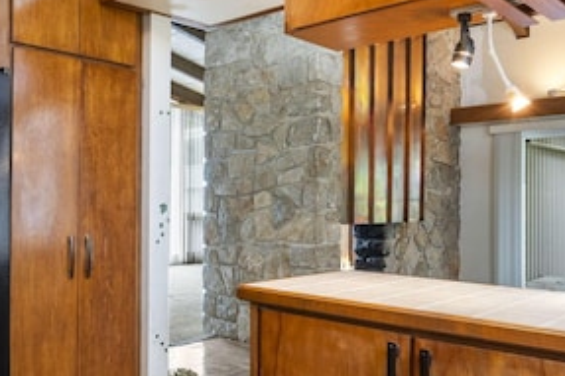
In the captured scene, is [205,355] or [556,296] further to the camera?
[205,355]

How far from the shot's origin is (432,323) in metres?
1.59

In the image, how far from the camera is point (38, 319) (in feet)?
8.47

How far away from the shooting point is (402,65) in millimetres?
5042

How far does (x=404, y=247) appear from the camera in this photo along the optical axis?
570 cm

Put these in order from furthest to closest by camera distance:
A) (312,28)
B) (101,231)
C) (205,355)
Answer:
(205,355), (101,231), (312,28)

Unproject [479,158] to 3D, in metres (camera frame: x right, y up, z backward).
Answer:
(2.16, 0.31, -6.68)

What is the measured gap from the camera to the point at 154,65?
3.13m

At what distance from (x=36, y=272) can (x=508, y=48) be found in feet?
18.5

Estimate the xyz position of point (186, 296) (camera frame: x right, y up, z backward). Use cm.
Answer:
(-137, -154, -822)

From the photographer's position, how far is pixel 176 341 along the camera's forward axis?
5677 millimetres

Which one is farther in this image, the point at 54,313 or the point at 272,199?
the point at 272,199

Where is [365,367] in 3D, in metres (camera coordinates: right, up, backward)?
(0.24, -0.54, -1.74)

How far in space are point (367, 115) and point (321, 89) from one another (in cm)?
59

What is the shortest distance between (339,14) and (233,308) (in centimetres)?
396

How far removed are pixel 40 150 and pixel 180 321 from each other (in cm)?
429

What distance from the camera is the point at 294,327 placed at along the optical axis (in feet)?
6.34

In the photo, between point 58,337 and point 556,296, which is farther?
point 58,337

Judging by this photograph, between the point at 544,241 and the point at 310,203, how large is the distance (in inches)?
125

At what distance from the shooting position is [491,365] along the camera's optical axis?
1496 mm

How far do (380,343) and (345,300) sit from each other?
0.17 metres

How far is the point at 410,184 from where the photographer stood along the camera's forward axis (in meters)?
5.26

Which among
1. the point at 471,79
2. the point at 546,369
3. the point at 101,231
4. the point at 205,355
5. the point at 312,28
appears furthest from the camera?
the point at 471,79
